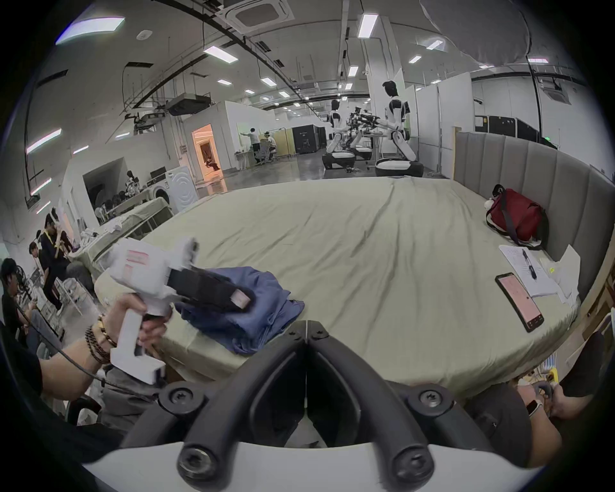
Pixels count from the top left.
Estimate depth: the surface at (348, 174). Use feet. Format: JSON
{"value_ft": 10.5}
depth of the surface at (224, 332)
Use feet. Format: JSON
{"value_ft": 0.8}
Say how much deeper the surface at (225, 152) sits than the surface at (364, 131). Use feet. Format: JSON
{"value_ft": 7.2}
Say how much deeper the surface at (349, 230) sits than the surface at (392, 315). Use feet. Format: JSON
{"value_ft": 0.8}
Please tell me the depth of the surface at (442, 140) as seen from the camera. Use feet. Format: JSON
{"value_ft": 7.3}
